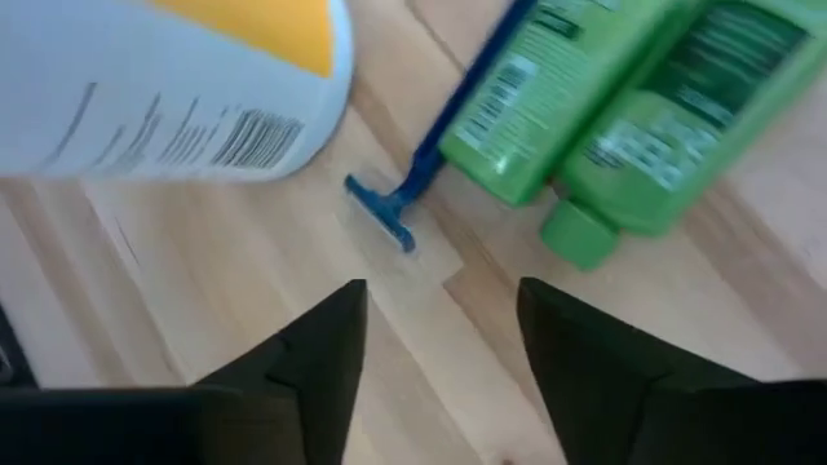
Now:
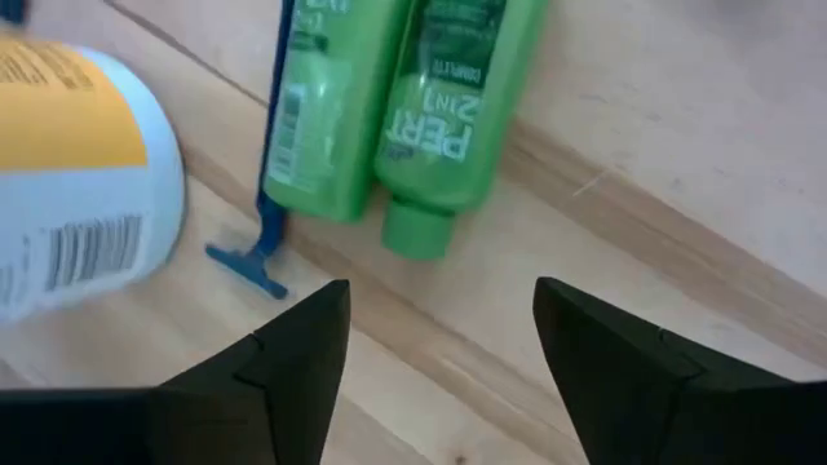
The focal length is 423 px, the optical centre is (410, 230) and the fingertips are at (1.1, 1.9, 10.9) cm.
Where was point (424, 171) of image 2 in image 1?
[625, 186]
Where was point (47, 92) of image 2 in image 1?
out of view
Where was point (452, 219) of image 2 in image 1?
[616, 238]
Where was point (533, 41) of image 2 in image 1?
[786, 103]
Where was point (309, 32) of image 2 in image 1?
[564, 17]
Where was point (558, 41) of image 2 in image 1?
[798, 112]
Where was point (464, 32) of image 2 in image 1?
[733, 71]
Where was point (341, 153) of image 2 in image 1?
[543, 138]
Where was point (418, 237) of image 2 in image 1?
[582, 242]
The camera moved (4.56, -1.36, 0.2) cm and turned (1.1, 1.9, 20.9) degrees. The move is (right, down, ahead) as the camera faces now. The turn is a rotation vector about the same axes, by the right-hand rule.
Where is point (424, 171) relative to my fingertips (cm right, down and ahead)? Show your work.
Same point in image 1: (625, 186)
Lens distortion: small
With the camera's turn undone = (625, 186) rotated by (-1.1, -1.9, -20.9) degrees = (580, 125)
Shift in x = 580 − 424 = 156 px
Pixels from centre = 580 − 410 = 170 px
Depth = (focal length × move right − pixels from centre × move ahead) ÷ shift = (423 × 4.56 − 170 × 0.2) ÷ 156 = (1928.88 − 34) ÷ 156 = 1894.88 ÷ 156 = 12.1 cm
Right of the camera = (x − centre x) × depth ÷ focal length = (424 − 410) × 12.1 ÷ 423 = 0.4 cm
Down from the camera = (y − centre y) × depth ÷ focal length = (171 − 230) × 12.1 ÷ 423 = -1.7 cm
From the fingertips = (right, down, depth) − fingertips = (0.4, -1.7, 12.1) − (1.1, 1.9, 10.9) = (-0.7, -3.6, 1.2) cm
Between the fingers? no
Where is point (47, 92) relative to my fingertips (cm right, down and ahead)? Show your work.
Same point in image 1: out of view, so can't triangulate
Depth ≈ 13.6 cm
Right of the camera ≈ -11.9 cm
Down from the camera ≈ -4.5 cm
From the fingertips = (right, down, depth) − fingertips = (-11.9, -4.5, 13.6) − (1.1, 1.9, 10.9) = (-13.0, -6.4, 2.7) cm
Between the fingers? no
